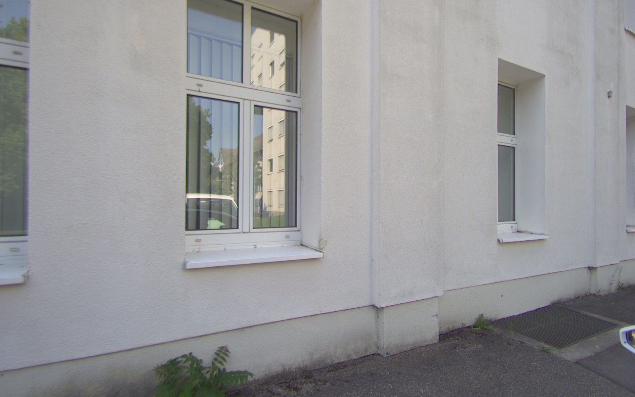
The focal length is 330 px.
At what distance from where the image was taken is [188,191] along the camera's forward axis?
326cm

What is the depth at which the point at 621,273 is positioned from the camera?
20.4 ft

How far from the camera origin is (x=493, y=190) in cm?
542

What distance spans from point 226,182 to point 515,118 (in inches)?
177

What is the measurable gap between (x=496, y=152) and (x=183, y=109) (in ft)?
15.6

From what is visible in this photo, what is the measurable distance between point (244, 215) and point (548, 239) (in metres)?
4.62

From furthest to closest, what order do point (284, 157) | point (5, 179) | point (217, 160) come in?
1. point (284, 157)
2. point (217, 160)
3. point (5, 179)

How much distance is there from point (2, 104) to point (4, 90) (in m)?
0.10

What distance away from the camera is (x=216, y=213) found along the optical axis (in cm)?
338

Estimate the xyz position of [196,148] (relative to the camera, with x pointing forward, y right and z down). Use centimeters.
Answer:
(329, -124, -51)

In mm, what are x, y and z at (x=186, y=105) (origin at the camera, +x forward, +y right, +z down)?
(3196, -1312, -901)

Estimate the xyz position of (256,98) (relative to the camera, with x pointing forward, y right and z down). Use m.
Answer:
(3.06, -0.59, -0.92)

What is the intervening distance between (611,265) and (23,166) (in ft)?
27.1

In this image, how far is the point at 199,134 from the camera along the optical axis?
10.9 feet

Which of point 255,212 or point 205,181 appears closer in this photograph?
point 205,181

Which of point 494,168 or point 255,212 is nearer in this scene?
point 255,212

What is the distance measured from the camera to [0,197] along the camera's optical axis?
256cm

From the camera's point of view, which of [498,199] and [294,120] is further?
[498,199]

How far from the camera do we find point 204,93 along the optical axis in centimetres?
286

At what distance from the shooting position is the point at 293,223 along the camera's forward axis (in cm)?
330

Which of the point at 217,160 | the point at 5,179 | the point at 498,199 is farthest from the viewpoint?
the point at 498,199

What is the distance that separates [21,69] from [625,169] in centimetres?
970

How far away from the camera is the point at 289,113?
3.37m
